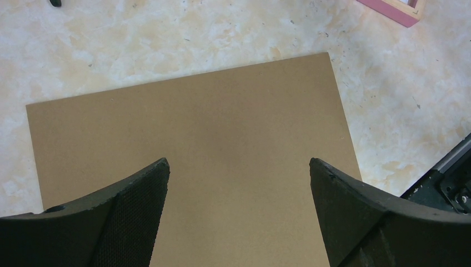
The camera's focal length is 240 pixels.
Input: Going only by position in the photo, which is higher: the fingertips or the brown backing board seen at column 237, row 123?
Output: The brown backing board seen at column 237, row 123
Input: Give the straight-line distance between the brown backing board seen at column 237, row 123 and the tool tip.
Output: Approx. 18.1 centimetres
